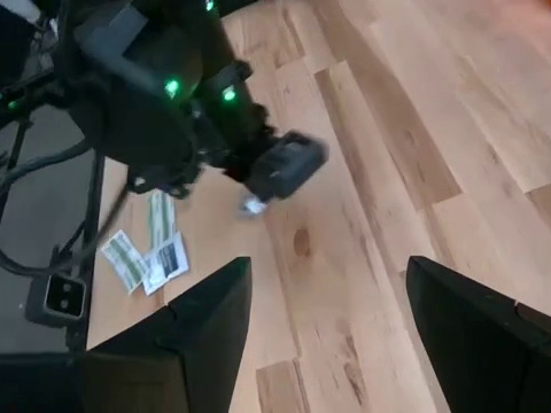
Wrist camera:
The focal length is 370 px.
the camera and the point at (x=95, y=33) less than 32 centimeters apart?
[A] No
[B] Yes
[B] Yes
How far back from the lens is the point at (x=273, y=86)?
[A] 48.4 centimeters
[B] 32.9 centimeters
[C] 22.4 centimeters
[A] 48.4 centimeters
Which object, the point at (x=278, y=23) or the point at (x=326, y=113), has more distance to the camera?
[A] the point at (x=278, y=23)
[B] the point at (x=326, y=113)
[A] the point at (x=278, y=23)
Order the point at (x=266, y=160) and the point at (x=262, y=80) by distance to the camera: which is closest?
[A] the point at (x=262, y=80)
[B] the point at (x=266, y=160)
[B] the point at (x=266, y=160)
distance camera the point at (x=93, y=257)
[A] 45.5 centimeters
[B] 29.9 centimeters
[C] 69.3 centimeters
[D] 105.5 centimeters
[A] 45.5 centimeters
